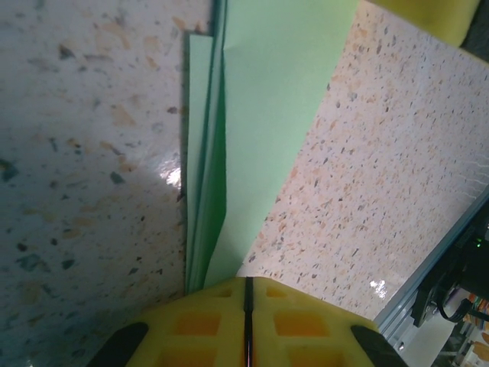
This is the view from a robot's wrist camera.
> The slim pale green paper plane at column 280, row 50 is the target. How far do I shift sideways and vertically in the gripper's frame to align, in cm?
right 0.7 centimetres, up 6.9 centimetres
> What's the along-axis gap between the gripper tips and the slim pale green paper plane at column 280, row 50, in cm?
~1.3 centimetres
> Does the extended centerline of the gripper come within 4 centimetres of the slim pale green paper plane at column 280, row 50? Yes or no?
no
